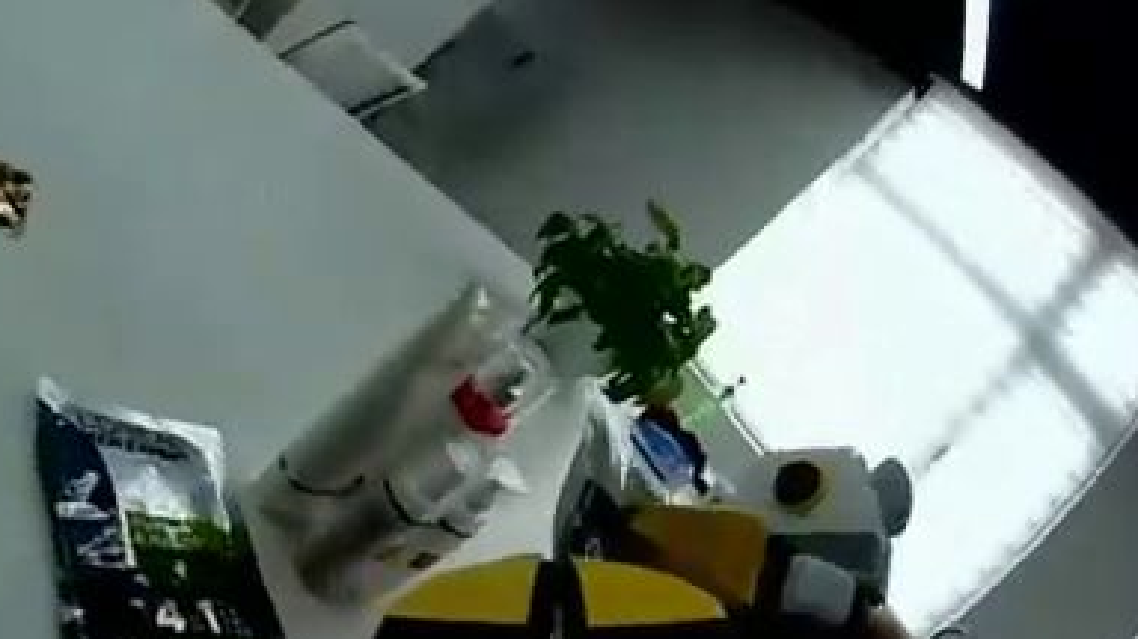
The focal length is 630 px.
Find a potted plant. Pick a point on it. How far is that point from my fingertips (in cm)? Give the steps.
Where the fingertips would meet: at (525, 516), depth ≈ 12.4 cm
Potted plant: at (622, 319), depth ≈ 104.2 cm
Forward = object depth − fingertip depth = 104.2 − 12.4 = 91.8 cm
Right of the fingertips ≈ 14.4 cm
Down from the fingertips ≈ 2.4 cm
Straight-line distance = √(forward² + right² + down²) = √(91.8² + 14.4² + 2.4²) = 93.0 cm
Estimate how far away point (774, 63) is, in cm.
288.4
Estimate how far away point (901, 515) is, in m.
0.25
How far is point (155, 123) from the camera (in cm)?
50.3
